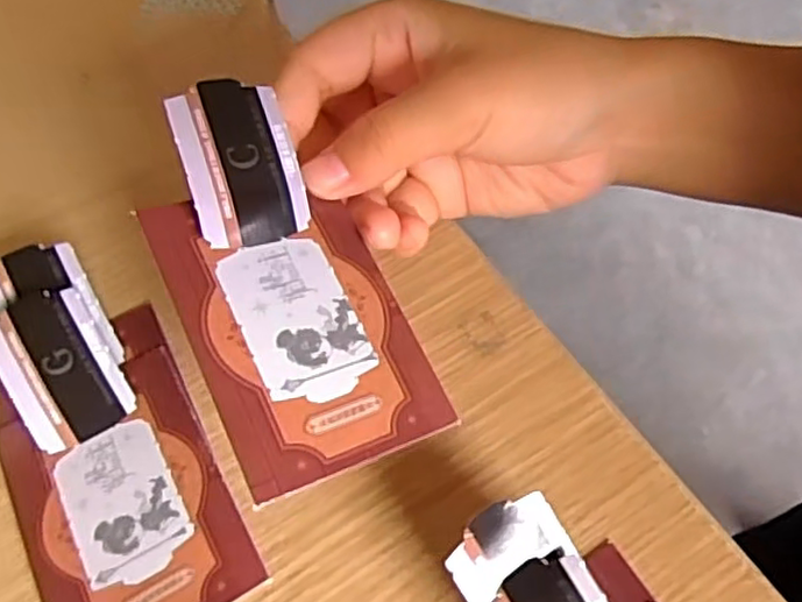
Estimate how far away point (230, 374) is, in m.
0.19
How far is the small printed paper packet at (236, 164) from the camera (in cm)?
20.0
